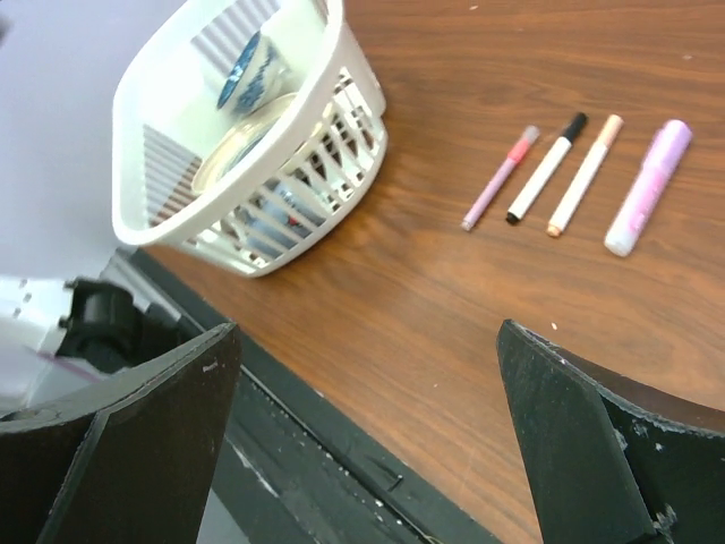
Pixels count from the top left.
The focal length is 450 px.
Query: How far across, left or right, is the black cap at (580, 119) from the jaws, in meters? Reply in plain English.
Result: Approximately 0.195 m right.
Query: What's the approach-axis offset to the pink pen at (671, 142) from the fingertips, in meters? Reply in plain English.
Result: Around 0.225 m to go.
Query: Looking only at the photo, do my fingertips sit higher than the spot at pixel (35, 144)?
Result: No.
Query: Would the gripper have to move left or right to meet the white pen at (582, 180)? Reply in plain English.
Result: Right, no doubt.
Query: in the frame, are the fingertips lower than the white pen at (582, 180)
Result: Yes.
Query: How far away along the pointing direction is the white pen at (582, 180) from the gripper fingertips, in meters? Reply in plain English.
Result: Estimated 0.231 m.
